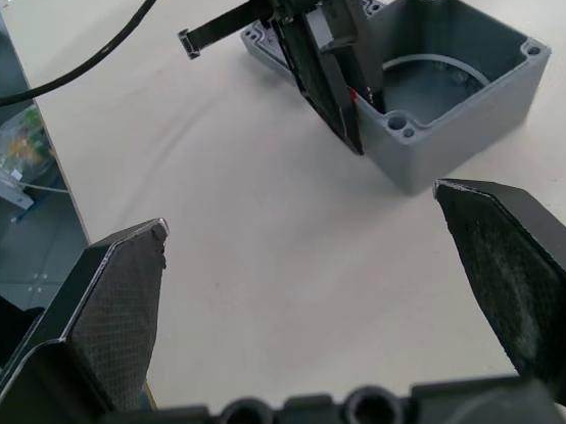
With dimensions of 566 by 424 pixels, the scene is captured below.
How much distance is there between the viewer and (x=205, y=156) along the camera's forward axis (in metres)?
0.25

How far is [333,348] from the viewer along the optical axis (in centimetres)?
17.5

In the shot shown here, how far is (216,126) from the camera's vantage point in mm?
258

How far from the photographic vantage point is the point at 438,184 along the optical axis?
0.345ft

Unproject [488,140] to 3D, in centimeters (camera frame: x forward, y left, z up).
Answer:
(18.9, -9.7, 3.4)

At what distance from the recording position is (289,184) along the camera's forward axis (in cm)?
22.0

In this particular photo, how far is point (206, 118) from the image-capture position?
0.26 m

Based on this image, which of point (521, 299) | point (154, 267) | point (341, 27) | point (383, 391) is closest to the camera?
point (383, 391)

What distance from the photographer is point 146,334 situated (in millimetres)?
83

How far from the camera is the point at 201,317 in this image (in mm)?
197

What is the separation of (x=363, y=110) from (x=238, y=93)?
0.395ft

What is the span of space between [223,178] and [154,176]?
49mm

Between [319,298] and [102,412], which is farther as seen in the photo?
[319,298]

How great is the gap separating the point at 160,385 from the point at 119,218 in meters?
0.10

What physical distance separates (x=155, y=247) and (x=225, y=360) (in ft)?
0.35

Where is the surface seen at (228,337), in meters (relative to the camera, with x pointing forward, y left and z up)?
(0.189, 0.025, -0.059)

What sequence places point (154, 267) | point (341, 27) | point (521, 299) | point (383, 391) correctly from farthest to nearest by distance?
point (341, 27) > point (154, 267) > point (521, 299) > point (383, 391)

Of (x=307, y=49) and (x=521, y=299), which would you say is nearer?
(x=521, y=299)

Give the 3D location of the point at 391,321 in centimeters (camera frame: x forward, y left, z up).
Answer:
(17.4, -4.7, -4.7)

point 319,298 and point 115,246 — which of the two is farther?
point 319,298

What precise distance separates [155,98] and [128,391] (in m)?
0.25

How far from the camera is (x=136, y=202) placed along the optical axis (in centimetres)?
24.5

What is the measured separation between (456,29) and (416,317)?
0.14 metres
